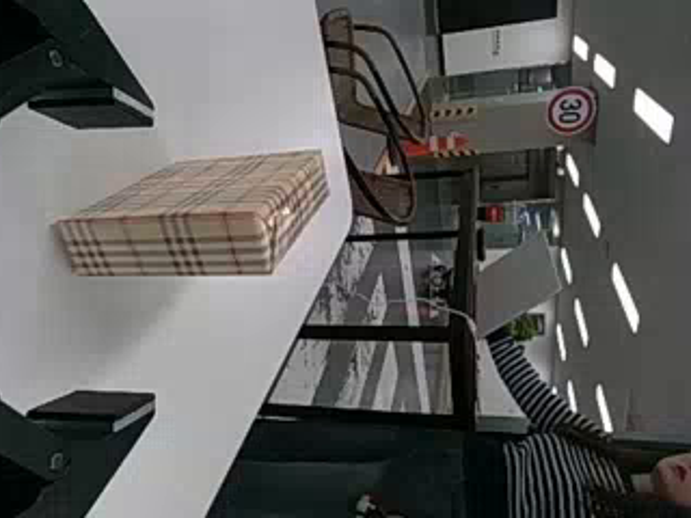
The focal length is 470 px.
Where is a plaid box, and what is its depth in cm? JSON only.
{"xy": [212, 219], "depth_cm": 20.2}
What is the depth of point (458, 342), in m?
1.180
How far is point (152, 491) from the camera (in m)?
0.284
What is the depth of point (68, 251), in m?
0.230
